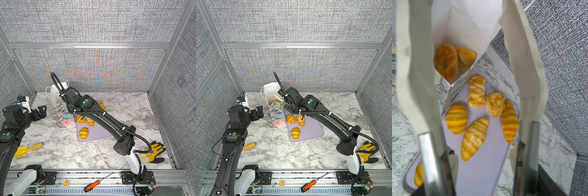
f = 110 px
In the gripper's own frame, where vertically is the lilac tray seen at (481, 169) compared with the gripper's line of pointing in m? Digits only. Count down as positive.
0.289

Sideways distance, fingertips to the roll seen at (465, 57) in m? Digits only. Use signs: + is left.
0.068

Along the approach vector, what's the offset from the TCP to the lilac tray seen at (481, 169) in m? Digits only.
0.160

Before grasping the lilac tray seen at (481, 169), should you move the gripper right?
No.

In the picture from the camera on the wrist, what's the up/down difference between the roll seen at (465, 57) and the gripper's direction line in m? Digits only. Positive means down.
-0.033

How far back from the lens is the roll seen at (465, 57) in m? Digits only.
0.326

